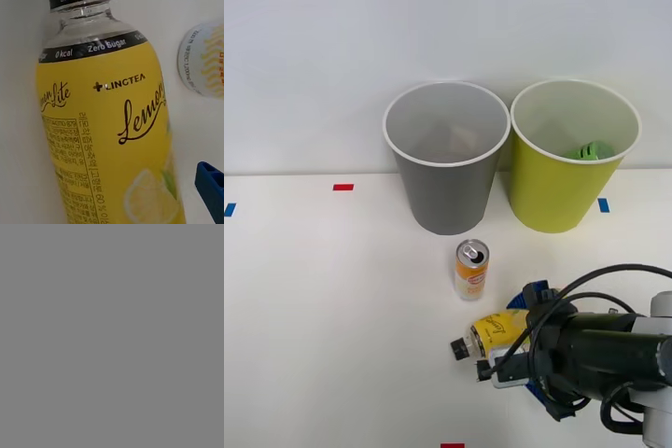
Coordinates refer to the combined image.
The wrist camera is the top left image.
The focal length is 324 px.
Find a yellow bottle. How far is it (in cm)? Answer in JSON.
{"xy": [110, 172], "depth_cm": 14.1}
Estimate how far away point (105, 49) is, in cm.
13.6
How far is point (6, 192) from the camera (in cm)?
18.5
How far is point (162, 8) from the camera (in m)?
0.22
